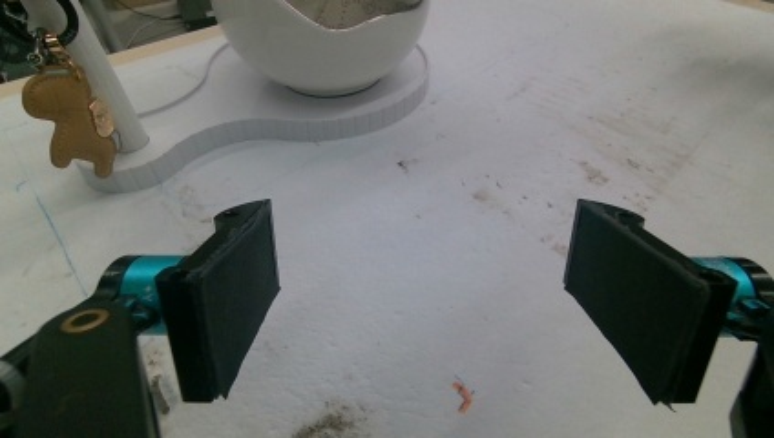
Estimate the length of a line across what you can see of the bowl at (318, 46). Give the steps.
Actual span ≈ 10.8 cm
Edge pixels: (234, 48), (411, 48)
Span in pixels = 411 - 234 = 177 px
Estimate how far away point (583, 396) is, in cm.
14.9
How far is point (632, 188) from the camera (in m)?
0.23
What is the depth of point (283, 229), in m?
0.20
